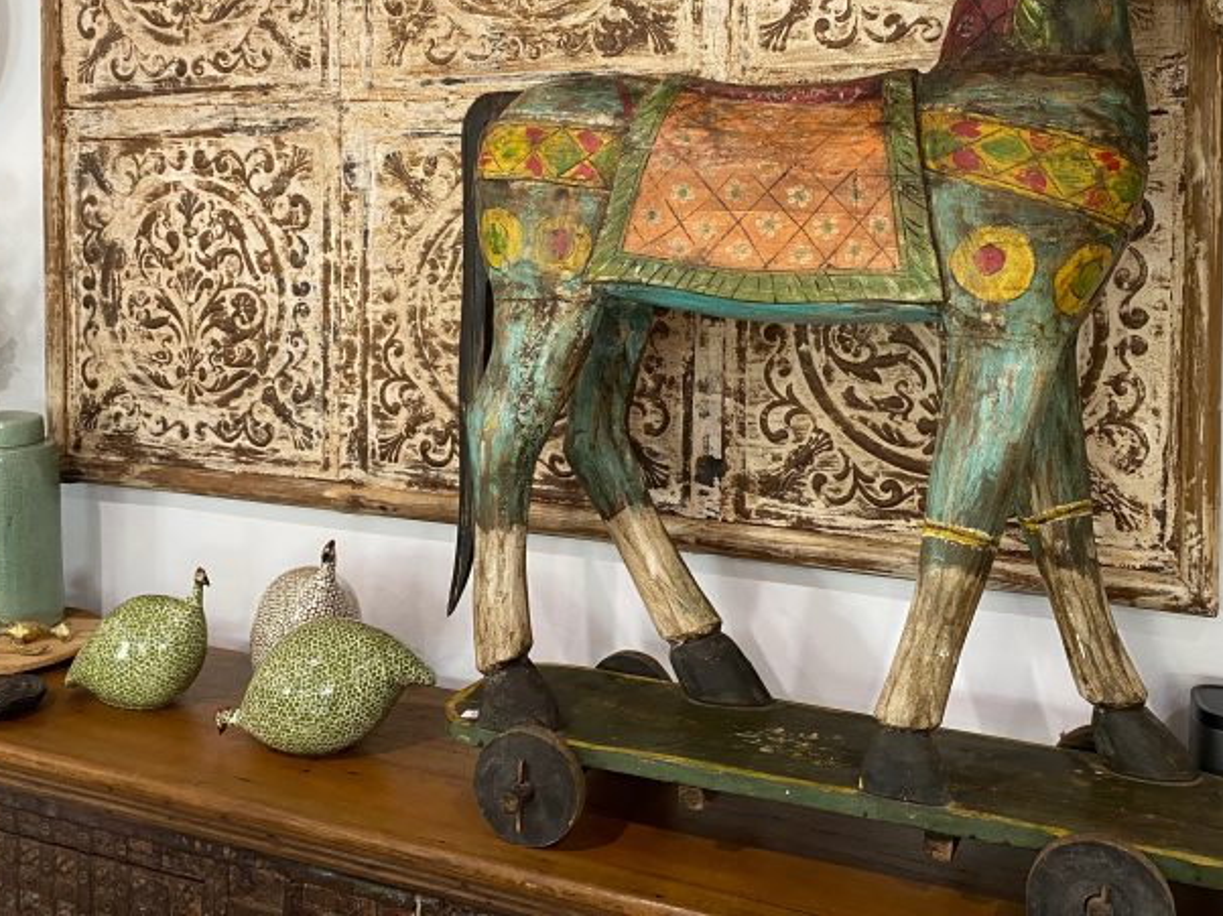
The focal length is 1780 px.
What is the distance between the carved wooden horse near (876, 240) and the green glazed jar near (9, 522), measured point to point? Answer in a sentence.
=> My estimate is 1.17 m.
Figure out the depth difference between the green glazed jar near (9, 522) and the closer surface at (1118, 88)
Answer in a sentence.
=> The green glazed jar near (9, 522) sits 0.62 m further back.
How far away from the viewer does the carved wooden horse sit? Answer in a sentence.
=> The depth is 1.54 m.
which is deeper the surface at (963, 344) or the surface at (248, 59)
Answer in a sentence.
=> That's the surface at (248, 59).
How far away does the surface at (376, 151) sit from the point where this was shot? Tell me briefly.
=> Maybe 2.08 m.
